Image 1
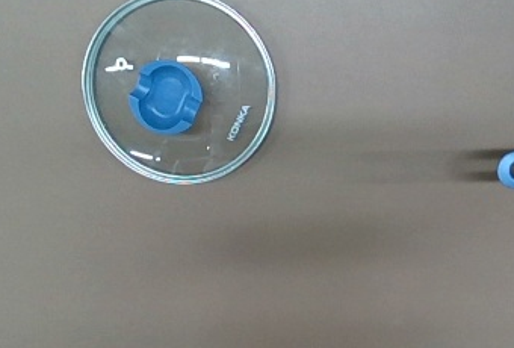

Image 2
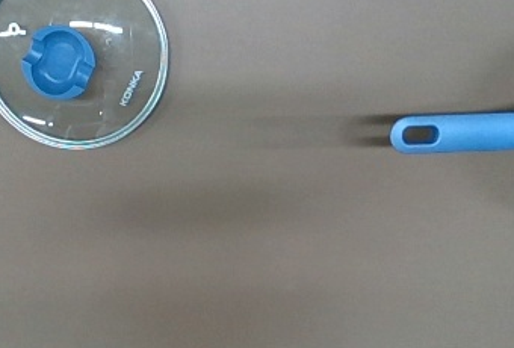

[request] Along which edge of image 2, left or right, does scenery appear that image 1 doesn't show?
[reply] Right.
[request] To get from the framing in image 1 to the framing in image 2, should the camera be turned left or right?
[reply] Right.
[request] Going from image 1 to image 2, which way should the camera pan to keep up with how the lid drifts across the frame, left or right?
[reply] Left.
